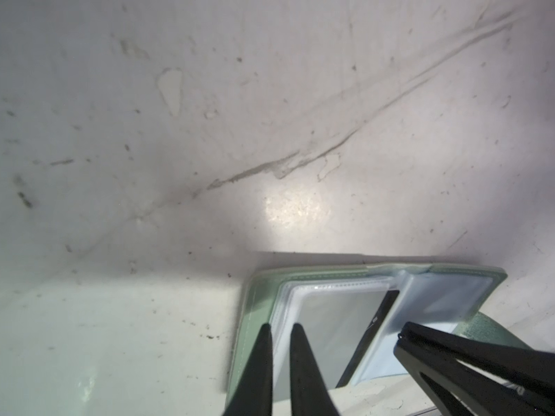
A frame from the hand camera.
The estimated depth of the point at (242, 156) from the camera is 0.079 m.
The depth of the point at (374, 47) is 0.071 m.
From the camera's viewpoint, the farther of the point at (416, 301) and the point at (408, 31) is the point at (416, 301).
The point at (179, 402) is at a depth of 0.141 m.
